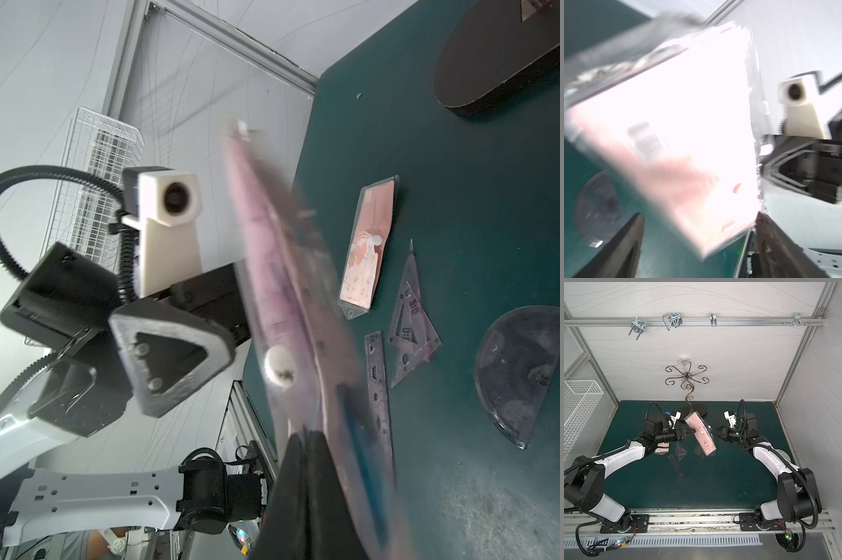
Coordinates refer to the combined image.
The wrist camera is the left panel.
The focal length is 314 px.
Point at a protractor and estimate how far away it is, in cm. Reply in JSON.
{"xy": [522, 373], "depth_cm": 23.9}
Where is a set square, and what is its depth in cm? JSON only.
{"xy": [411, 324], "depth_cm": 34.0}
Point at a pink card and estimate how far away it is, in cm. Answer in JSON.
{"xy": [370, 247], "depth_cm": 41.3}
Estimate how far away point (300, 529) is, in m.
0.063
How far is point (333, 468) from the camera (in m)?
0.078
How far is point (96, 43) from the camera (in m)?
0.583
